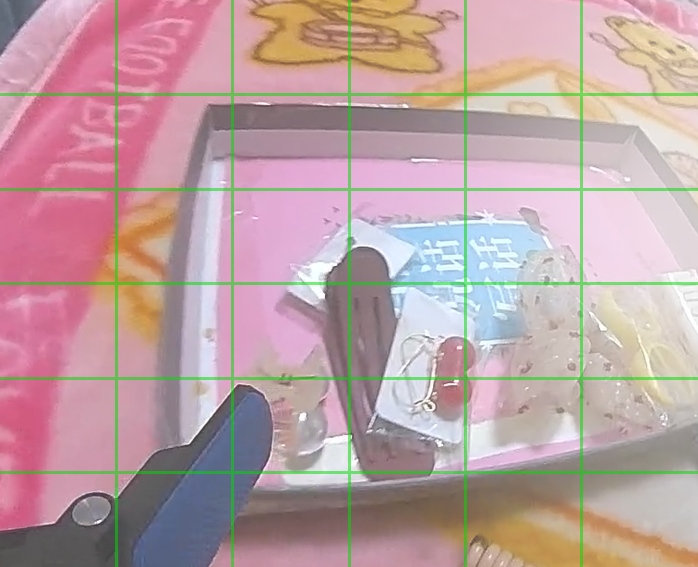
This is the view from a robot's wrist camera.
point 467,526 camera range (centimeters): 22
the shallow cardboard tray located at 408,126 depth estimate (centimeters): 35
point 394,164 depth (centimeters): 36
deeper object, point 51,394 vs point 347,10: point 347,10
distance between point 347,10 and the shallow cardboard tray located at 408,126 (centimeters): 21
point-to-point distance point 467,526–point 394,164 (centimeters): 23
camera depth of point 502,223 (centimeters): 33
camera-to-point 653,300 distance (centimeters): 26
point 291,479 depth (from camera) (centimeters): 22
